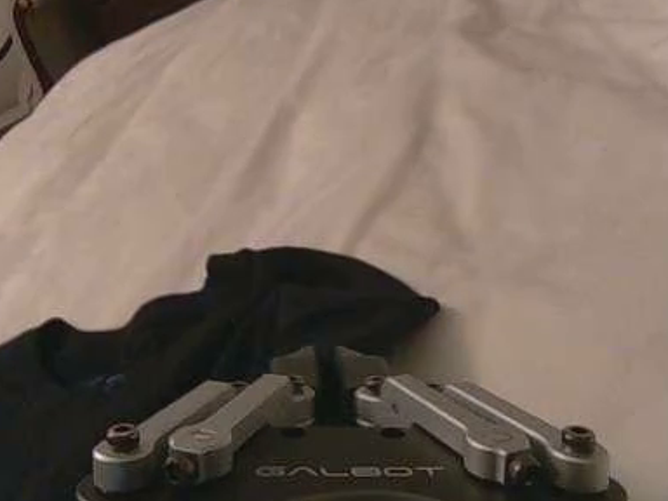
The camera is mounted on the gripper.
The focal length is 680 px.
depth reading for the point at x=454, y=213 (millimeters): 381
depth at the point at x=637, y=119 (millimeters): 375
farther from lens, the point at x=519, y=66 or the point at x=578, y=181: point at x=519, y=66
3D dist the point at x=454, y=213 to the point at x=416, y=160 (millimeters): 64
